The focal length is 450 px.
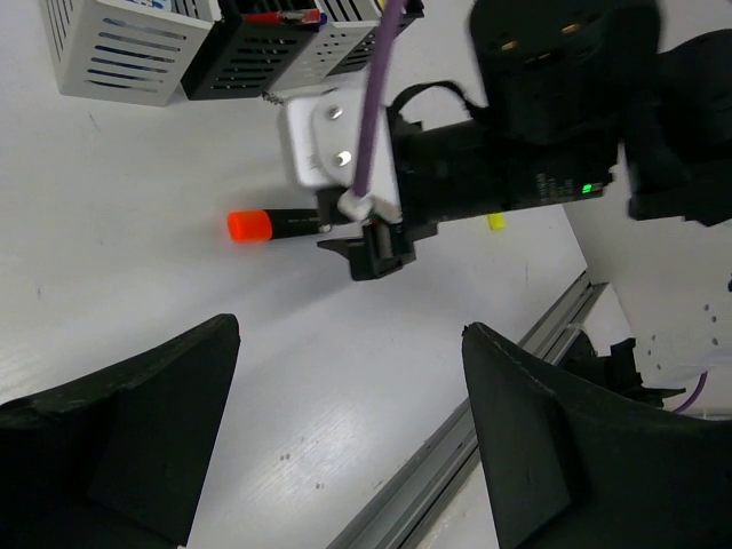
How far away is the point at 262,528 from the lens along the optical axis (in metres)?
0.336

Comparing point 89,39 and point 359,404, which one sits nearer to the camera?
point 89,39

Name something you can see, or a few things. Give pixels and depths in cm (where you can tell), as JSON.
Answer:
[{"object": "light grey cup", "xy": [126, 52], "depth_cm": 29.9}, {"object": "black cup", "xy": [257, 52], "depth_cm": 35.9}, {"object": "yellow-black highlighter", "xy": [495, 221]}]

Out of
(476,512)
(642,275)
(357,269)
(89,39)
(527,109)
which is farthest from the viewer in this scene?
(642,275)

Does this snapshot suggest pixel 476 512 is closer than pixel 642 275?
Yes

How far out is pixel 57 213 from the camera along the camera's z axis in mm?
300

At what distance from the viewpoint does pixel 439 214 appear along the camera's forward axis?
0.267 meters

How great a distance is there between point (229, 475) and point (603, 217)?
2.658ft

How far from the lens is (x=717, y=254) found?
76.1cm

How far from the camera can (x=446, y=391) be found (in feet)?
1.670

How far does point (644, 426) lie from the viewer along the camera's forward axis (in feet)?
0.198

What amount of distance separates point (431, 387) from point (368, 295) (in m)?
0.126

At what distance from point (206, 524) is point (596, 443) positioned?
0.323m

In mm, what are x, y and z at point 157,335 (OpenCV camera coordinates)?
(-151, 41, 322)

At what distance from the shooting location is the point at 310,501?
368mm

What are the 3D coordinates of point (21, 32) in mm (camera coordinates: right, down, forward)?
(-243, -174, 314)

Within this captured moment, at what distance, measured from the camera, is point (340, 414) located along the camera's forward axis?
16.04 inches

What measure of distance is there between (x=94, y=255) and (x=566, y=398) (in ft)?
1.056
